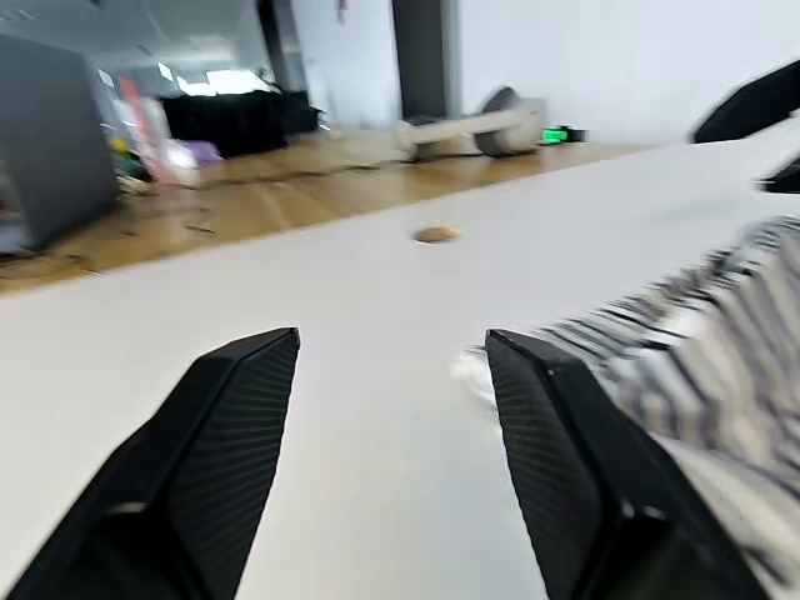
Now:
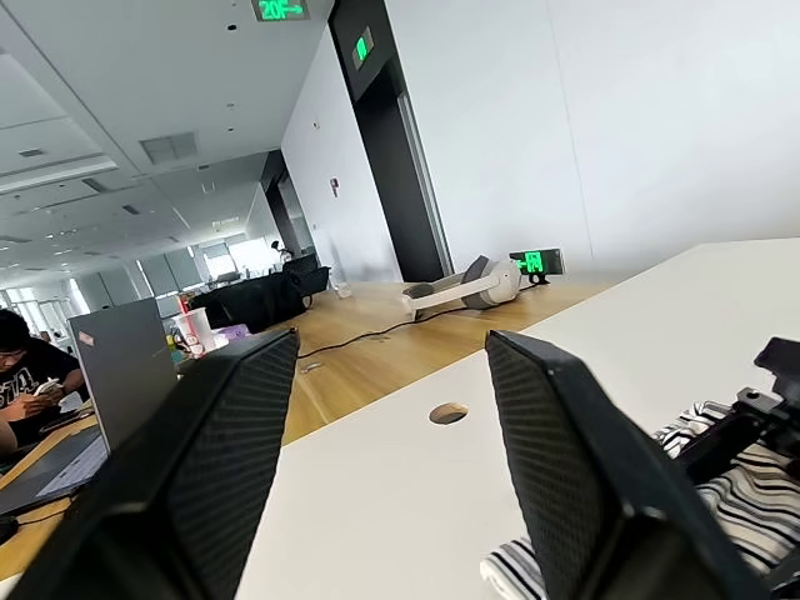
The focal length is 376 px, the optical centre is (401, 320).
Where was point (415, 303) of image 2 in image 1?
[415, 133]
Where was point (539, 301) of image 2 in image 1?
[559, 155]
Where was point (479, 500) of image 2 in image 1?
[461, 307]
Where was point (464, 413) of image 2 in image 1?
[454, 236]
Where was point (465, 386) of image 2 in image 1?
[459, 217]
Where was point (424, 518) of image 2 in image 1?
[386, 317]
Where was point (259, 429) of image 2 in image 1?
on the gripper
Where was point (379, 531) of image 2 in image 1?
[326, 325]
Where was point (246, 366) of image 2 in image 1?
on the gripper
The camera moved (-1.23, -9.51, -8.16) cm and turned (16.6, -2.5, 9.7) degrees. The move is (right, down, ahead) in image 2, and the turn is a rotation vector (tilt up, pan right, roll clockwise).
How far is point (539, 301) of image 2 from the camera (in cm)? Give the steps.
In image 1: (559, 155)
Lens distortion: small
Corrected for the turn = (559, 155) rotated by (-16.6, 2.5, -9.7) degrees = (545, 248)
Parallax in y = 248 − 301 = -53 px
Pixels from centre = 248 − 320 = -72 px
Depth = (focal length × move down − pixels from centre × move ahead) / parallax = (376 × (-9.51) − (-72) × (-8.16)) / (-53) = (-3575.76 − 587.52) / (-53) = -4163.28 / (-53) = 78.6 cm
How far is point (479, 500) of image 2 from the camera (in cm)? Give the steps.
In image 1: (461, 307)
Lens distortion: small
Corrected for the turn = (461, 307) rotated by (-16.6, 2.5, -9.7) degrees = (486, 406)
Parallax in y = 406 − 500 = -94 px
Pixels from centre = 406 − 320 = 86 px
Depth = (focal length × move down − pixels from centre × move ahead) / parallax = (376 × (-9.51) − 86 × (-8.16)) / (-94) = (-3575.76 − (-701.76)) / (-94) = -2874 / (-94) = 30.6 cm
